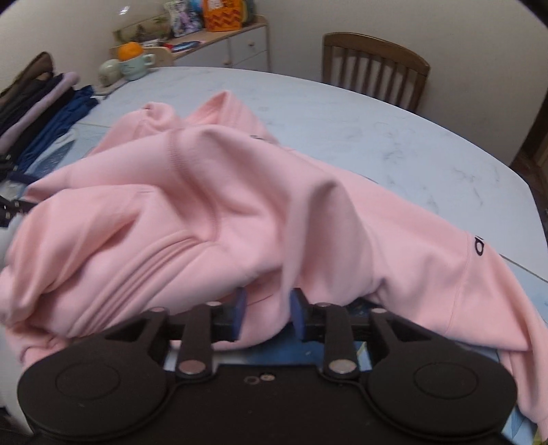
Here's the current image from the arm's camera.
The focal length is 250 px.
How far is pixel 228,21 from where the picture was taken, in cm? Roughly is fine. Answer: Approximately 75 cm
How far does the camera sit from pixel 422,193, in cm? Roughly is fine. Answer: Approximately 31 cm
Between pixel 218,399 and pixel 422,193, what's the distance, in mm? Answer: Approximately 354 mm
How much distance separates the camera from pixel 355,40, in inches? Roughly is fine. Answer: Approximately 30 in
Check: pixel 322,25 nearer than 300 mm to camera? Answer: No
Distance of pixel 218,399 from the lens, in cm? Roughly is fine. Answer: Approximately 5 cm
